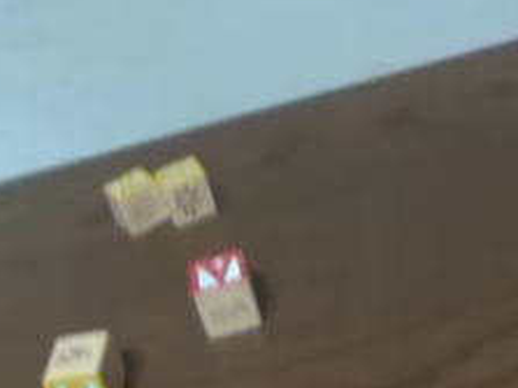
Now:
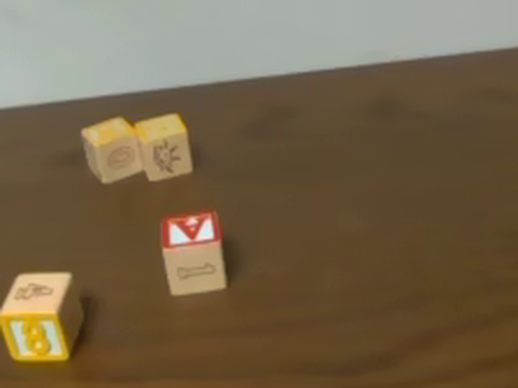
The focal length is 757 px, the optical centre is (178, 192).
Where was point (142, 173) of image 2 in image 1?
[168, 219]
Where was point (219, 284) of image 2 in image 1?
[254, 321]
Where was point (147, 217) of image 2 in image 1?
[176, 263]
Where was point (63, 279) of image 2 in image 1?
[100, 339]
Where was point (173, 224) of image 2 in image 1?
[200, 267]
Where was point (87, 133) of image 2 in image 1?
[109, 188]
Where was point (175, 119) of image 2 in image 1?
[192, 162]
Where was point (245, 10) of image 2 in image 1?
[246, 44]
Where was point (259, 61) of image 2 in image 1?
[268, 91]
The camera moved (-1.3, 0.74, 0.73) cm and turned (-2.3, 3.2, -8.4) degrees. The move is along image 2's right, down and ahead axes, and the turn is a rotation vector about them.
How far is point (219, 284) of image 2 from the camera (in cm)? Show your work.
Same point in image 1: (254, 321)
Lens distortion: small
With the camera's turn undone = (254, 321) rotated by (2.3, -3.2, 8.4) degrees = (194, 296)
Parallax in x = 194 - 219 = -25 px
Pixels from centre = 194 - 178 = 16 px
Depth = (focal length · move right - pixels from centre · move ahead) / parallax = (757 · (-1.3) - 16 · 0.73) / (-25) = (-984.1 - 11.68) / (-25) = -995.78 / (-25) = 39.8 cm
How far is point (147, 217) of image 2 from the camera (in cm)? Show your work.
Same point in image 1: (176, 263)
Lens distortion: small
With the camera's turn undone = (176, 263) rotated by (2.3, -3.2, 8.4) degrees = (126, 229)
Parallax in x = 126 - 147 = -21 px
Pixels from centre = 126 - 178 = -52 px
Depth = (focal length · move right - pixels from centre · move ahead) / parallax = (757 · (-1.3) - (-52) · 0.73) / (-21) = (-984.1 - (-37.96)) / (-21) = -946.14 / (-21) = 45.1 cm
